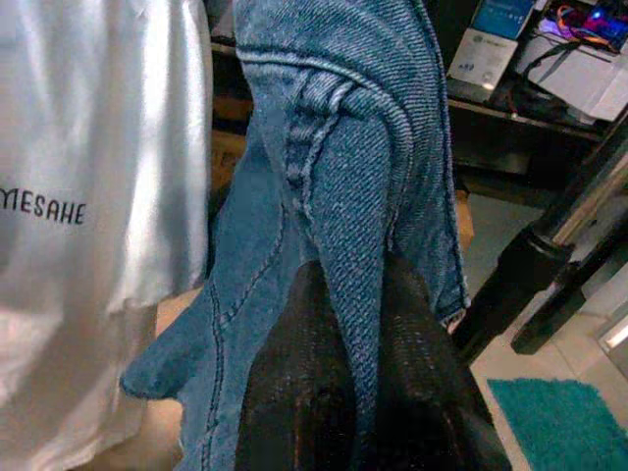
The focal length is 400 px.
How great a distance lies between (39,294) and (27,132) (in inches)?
5.64

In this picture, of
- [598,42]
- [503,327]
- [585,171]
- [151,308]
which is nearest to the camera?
[585,171]

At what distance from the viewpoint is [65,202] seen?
1.025ft

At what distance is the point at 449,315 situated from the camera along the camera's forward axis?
133 mm

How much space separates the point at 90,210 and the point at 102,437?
34.9cm

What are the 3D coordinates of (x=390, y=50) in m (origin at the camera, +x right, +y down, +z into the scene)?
(0.015, -0.035, 0.077)

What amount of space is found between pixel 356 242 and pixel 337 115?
0.082ft

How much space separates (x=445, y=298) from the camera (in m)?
0.130

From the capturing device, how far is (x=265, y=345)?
64mm

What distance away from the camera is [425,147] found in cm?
8.6

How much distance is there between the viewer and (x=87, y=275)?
0.352 metres

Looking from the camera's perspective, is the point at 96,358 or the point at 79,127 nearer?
the point at 79,127

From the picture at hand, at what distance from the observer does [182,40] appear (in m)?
0.309

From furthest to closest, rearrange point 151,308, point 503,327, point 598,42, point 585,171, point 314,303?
point 598,42, point 151,308, point 503,327, point 585,171, point 314,303

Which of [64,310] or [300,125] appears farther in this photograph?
[64,310]

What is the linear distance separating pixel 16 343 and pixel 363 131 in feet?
1.311

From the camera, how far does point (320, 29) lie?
0.257 feet

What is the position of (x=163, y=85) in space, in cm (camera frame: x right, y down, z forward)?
(-11.9, -11.5, 31.2)

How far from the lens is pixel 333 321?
0.209 ft

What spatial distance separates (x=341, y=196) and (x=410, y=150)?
0.019m

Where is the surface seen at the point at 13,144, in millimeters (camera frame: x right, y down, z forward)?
(-207, -60, 272)

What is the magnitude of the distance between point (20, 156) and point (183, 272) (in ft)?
0.551
